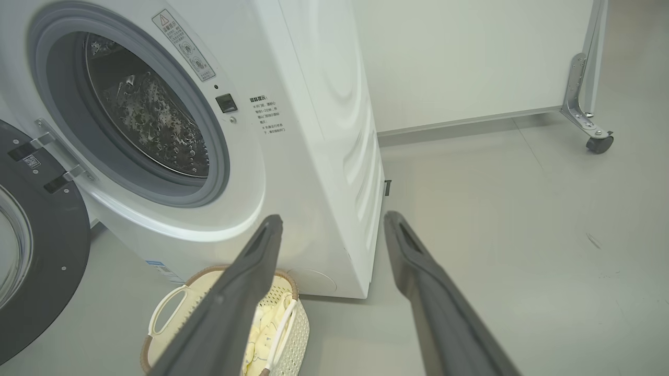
Seen from the camera, which is farther off, the surface at (164,166) or the surface at (538,155)? Return JSON. -> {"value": "surface at (538,155)"}
Estimate, in the real 3D scene, the distance from the surface at (241,268) to the surface at (286,81). (Unit: cm) Return JSON. -> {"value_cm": 24.2}
Quick check: how far is the surface at (164,166) from the surface at (138,173)? (Unit: cm) Return JSON. -> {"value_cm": 5.3}
From the camera, how far is the surface at (350,202)? (Unit: cm) Return JSON. -> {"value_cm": 46.4}
Depth check: is the surface at (241,268) in front of the surface at (270,83) from the camera's point of view? Return JSON. -> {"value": true}
Next: the surface at (286,81) or the surface at (138,173), which is closer to the camera? Return JSON. -> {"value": "surface at (286,81)"}
